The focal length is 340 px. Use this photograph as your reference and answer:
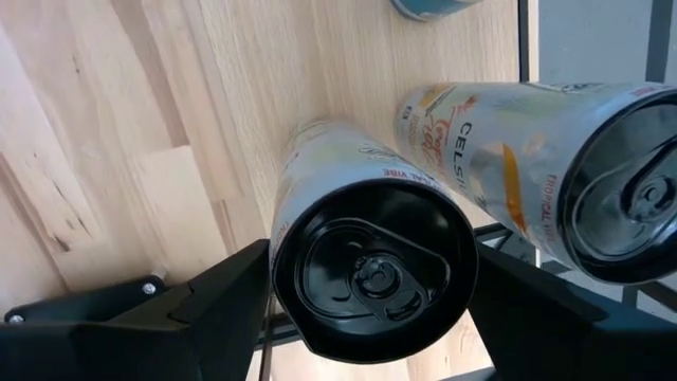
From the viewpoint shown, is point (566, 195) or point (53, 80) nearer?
point (566, 195)

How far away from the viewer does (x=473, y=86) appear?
0.166 metres

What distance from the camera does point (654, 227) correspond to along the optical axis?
0.096 meters

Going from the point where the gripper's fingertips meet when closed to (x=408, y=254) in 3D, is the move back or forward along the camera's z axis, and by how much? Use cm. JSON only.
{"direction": "back", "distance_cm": 1.8}

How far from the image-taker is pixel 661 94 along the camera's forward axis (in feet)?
0.277

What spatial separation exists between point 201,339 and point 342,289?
40mm

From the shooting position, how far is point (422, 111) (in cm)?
18.7

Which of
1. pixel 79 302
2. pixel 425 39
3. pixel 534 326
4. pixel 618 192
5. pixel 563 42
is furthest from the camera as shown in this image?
pixel 563 42

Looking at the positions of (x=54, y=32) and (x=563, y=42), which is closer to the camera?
(x=54, y=32)

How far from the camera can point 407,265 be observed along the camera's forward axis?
0.091 m

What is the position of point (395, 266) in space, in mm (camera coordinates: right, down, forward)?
(15, 19, 89)

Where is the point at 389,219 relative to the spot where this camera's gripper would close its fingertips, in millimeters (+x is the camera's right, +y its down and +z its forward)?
(3, -11, -19)

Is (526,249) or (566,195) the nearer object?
(566,195)

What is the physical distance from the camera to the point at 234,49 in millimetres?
210

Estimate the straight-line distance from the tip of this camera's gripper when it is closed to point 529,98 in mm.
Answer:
76

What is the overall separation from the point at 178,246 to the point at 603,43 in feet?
4.551

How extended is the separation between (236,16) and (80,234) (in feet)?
0.717

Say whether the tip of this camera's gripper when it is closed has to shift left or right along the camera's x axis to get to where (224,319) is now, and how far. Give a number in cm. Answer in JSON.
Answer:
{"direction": "left", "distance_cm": 3.4}

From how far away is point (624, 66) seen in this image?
3.691 ft

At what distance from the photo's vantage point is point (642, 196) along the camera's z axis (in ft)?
0.299

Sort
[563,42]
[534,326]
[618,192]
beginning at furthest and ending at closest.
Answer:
[563,42] > [618,192] > [534,326]

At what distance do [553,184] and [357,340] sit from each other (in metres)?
0.068

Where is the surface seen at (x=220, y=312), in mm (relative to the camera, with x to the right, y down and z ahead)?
(-24, 25, 69)

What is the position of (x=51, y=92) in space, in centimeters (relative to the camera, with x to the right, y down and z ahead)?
(-20.6, -7.1, 24.3)

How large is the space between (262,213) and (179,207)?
85mm

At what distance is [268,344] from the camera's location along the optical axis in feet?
1.021
